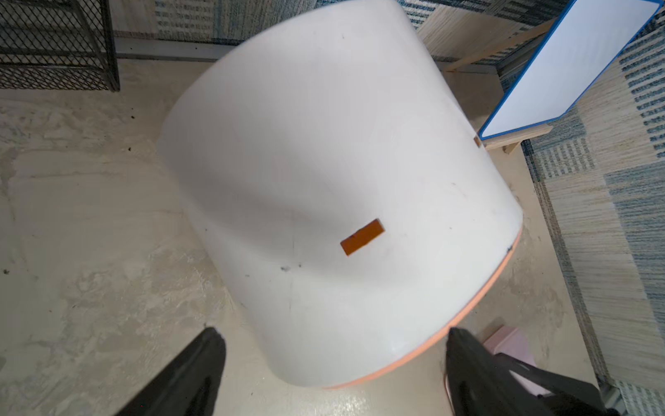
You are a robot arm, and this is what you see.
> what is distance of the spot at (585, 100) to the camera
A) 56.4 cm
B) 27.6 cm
A
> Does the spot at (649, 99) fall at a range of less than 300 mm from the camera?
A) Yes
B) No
B
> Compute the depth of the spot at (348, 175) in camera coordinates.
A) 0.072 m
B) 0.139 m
B
